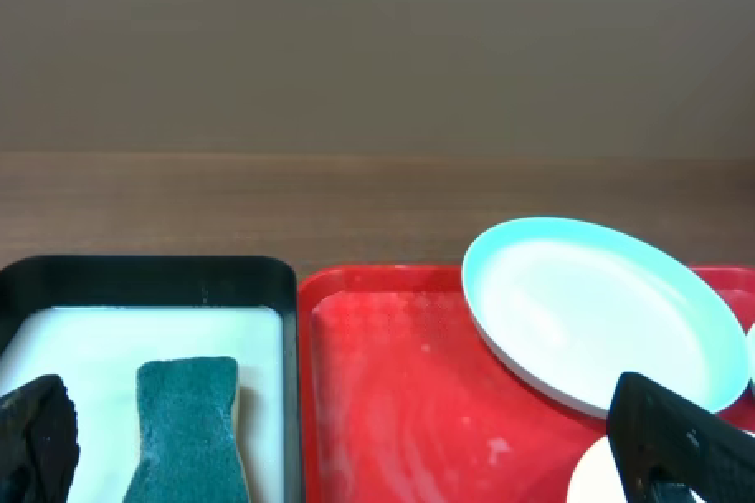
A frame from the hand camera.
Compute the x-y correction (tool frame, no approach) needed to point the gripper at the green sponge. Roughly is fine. 67 mm left, 133 mm down
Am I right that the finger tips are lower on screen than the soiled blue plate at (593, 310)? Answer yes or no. yes
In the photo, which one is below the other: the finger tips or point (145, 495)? point (145, 495)
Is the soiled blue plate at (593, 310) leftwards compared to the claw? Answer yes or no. no
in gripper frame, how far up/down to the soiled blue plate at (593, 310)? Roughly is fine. 162 mm down
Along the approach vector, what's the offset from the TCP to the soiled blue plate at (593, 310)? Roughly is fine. ~248 mm
